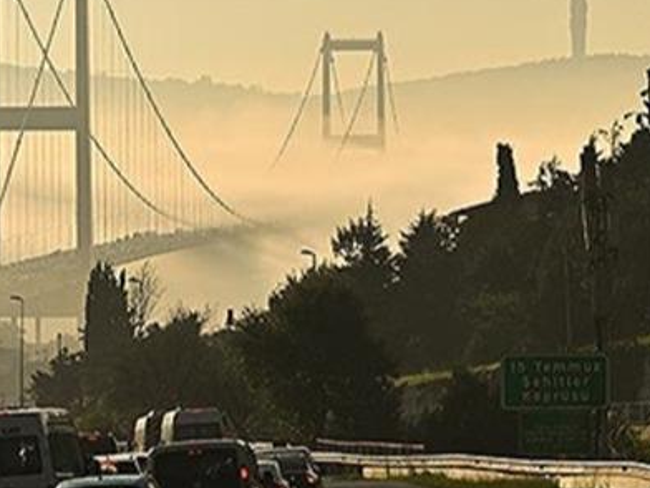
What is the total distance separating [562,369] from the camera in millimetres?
79877

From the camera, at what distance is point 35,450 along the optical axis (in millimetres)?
59540

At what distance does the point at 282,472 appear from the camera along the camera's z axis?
232ft

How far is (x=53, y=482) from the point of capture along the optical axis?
5940cm
